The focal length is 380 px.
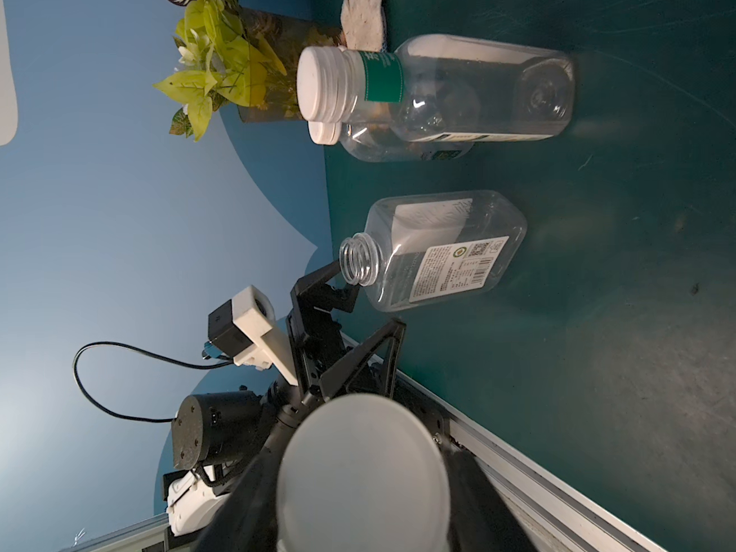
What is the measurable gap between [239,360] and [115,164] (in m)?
0.544

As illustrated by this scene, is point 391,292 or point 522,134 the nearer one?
point 522,134

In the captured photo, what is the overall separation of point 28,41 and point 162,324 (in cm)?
48.8

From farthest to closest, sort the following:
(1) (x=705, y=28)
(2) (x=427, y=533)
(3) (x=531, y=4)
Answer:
(3) (x=531, y=4) → (1) (x=705, y=28) → (2) (x=427, y=533)

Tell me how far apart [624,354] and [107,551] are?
81.8cm

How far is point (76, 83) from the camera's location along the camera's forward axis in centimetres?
61.5

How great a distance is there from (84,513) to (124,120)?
65.2 cm

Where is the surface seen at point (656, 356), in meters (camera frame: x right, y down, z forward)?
(0.193, 0.050, 0.265)

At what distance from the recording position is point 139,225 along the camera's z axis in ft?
2.217

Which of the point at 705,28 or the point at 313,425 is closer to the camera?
the point at 313,425

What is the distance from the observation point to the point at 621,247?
274 mm

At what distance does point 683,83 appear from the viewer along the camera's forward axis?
0.229 metres

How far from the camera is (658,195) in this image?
24.9 cm

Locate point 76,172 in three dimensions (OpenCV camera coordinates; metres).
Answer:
(-0.505, -0.167, 0.625)

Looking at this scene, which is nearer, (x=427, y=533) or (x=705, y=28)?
(x=427, y=533)

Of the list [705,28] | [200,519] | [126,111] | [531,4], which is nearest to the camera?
[705,28]

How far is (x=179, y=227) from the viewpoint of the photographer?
0.708m

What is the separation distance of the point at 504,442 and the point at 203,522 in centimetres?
31.6

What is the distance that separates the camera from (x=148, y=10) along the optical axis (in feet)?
2.149

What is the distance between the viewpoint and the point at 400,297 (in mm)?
336

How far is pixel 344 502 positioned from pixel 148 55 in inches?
32.20

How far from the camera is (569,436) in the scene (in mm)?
335

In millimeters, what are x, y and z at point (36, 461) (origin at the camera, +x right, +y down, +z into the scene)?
(-559, 290, 621)
